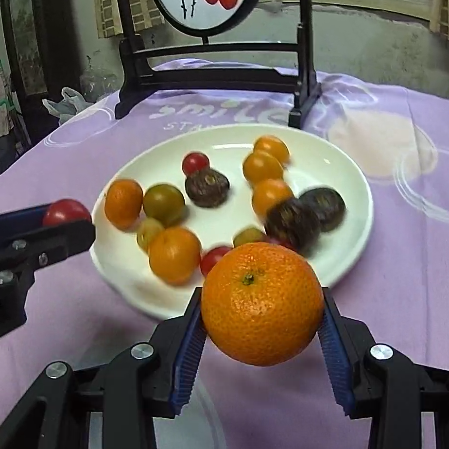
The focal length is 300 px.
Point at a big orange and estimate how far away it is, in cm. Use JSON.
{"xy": [262, 297], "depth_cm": 9.2}
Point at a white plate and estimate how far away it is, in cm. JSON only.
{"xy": [319, 163], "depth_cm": 30.9}
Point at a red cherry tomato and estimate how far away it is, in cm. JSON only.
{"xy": [62, 211], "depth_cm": 13.4}
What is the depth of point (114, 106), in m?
0.53
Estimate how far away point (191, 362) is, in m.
0.09
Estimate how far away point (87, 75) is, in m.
1.26
